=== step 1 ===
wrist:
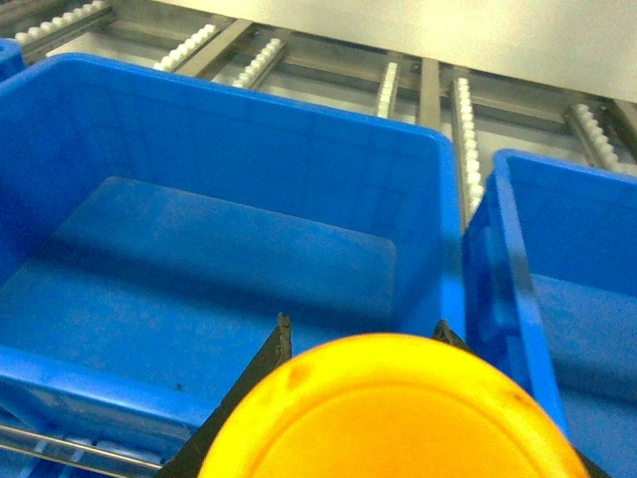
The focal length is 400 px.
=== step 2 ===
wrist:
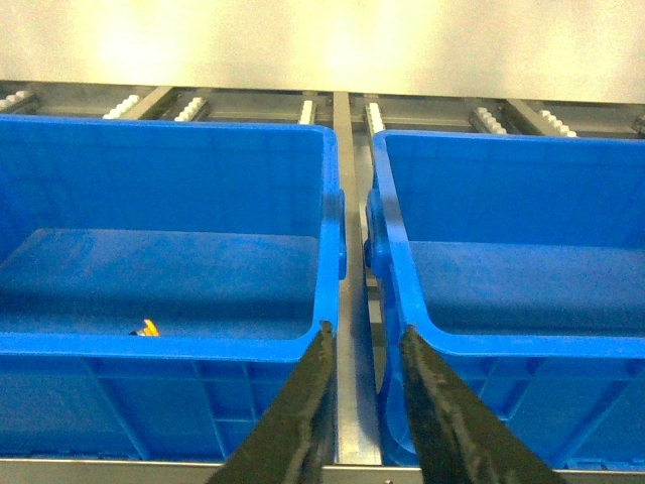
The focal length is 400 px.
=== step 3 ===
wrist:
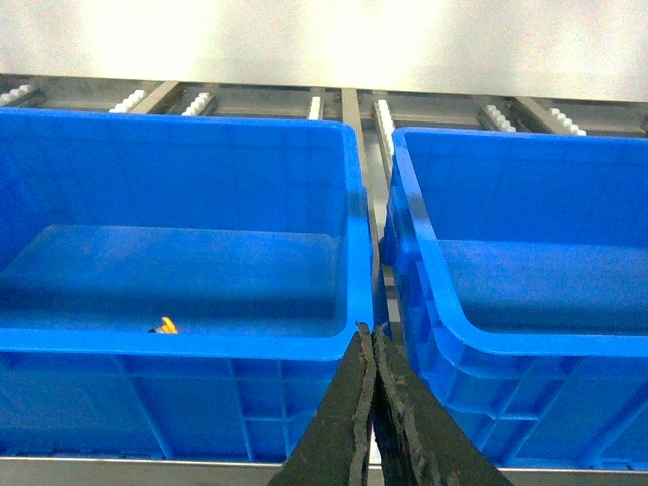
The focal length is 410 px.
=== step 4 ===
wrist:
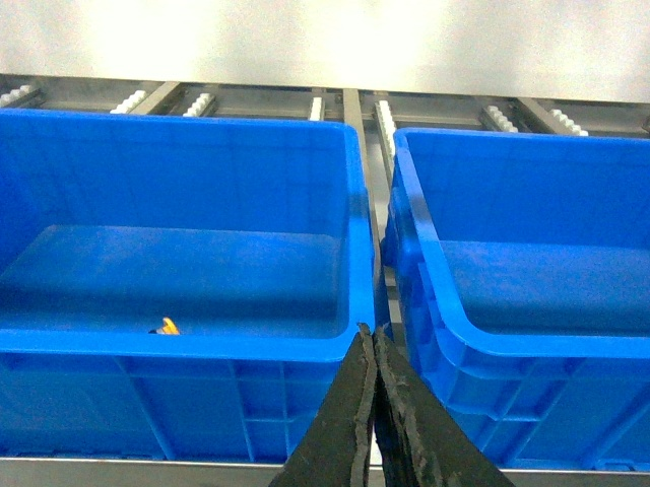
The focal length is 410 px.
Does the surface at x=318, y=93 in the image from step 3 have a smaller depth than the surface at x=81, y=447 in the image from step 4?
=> No
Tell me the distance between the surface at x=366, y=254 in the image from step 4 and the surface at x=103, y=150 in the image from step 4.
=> 37.7cm
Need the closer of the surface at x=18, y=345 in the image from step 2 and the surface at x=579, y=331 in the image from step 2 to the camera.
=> The surface at x=18, y=345 in the image from step 2
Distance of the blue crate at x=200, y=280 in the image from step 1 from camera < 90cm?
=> Yes
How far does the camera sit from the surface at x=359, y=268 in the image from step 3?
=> 27.7cm
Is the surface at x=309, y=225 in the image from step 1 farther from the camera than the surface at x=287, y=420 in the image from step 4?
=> Yes
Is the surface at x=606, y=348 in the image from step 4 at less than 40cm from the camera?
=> Yes
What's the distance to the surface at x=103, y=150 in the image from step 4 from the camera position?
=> 48.7cm
